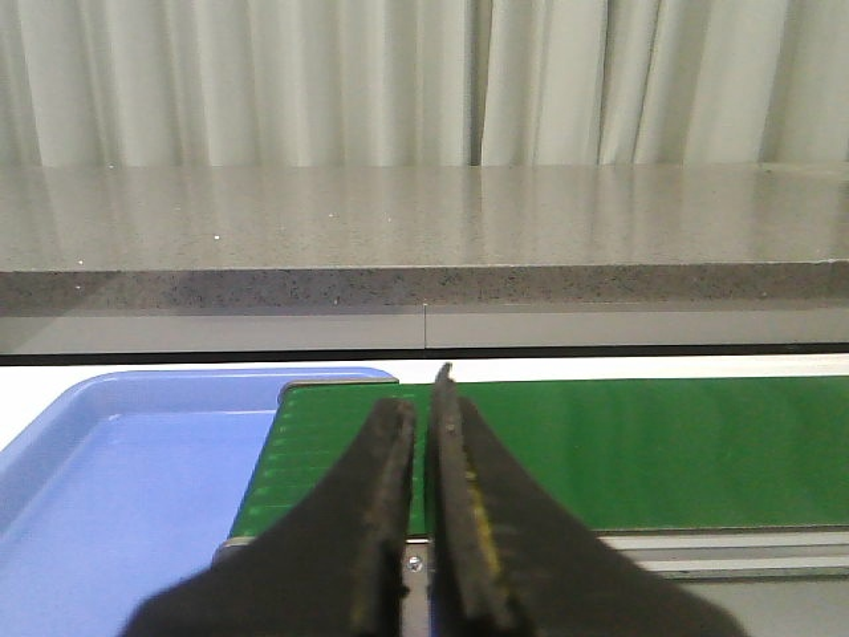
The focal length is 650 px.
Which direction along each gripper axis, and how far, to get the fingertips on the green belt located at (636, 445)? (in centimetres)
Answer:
The fingertips will meet the green belt located at (636, 445) after a gripper-frame move of 12.1 centimetres to the right, 13.7 centimetres down and 21.5 centimetres forward.
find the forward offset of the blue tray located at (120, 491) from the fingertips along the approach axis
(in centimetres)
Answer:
The gripper's remaining advance to be level with the blue tray located at (120, 491) is 27.0 centimetres.
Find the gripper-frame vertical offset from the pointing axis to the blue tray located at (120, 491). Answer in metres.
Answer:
The TCP, moving up or down in the end effector's frame to center on the blue tray located at (120, 491), needs to go 0.207 metres down.
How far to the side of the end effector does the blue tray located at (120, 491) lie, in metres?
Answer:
Laterally, the blue tray located at (120, 491) lies away from the gripper tips by 0.199 metres to the left.
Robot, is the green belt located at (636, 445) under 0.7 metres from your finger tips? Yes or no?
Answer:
Yes
